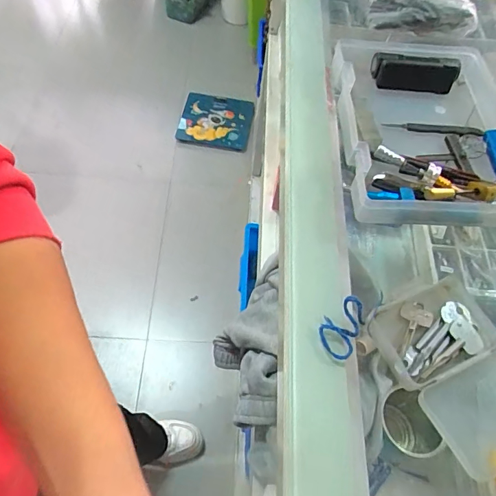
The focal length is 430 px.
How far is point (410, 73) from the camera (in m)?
0.533
